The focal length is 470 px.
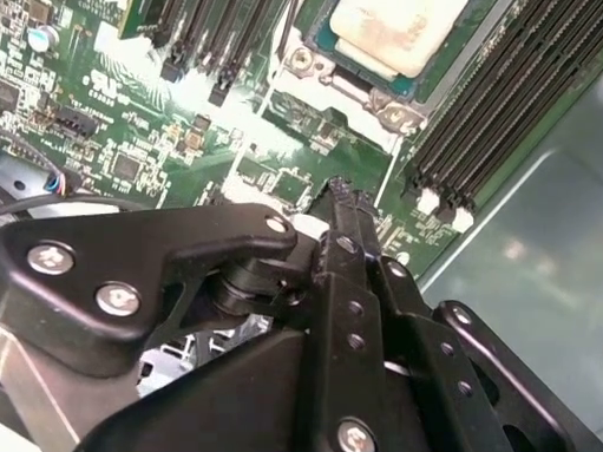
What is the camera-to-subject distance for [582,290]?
162mm

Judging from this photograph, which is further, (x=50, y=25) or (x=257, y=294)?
(x=50, y=25)

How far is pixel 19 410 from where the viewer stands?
6.7 cm

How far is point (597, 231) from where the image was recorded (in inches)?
6.56

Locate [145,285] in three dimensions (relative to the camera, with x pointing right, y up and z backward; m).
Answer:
(-0.025, -0.010, -0.075)

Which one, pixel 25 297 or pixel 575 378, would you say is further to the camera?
pixel 575 378

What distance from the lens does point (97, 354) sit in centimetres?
6.6

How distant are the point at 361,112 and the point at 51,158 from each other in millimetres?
148

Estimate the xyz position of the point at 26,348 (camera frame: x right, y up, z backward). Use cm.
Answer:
(-3.9, -1.7, -6.6)

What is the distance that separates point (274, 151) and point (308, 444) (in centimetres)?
17.4

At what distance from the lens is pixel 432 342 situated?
0.093 meters

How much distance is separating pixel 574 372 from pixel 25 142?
24.7 cm

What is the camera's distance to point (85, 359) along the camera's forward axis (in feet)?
0.216

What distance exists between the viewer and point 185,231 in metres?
0.095

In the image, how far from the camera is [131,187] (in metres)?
0.232

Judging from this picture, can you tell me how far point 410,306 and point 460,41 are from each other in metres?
0.130
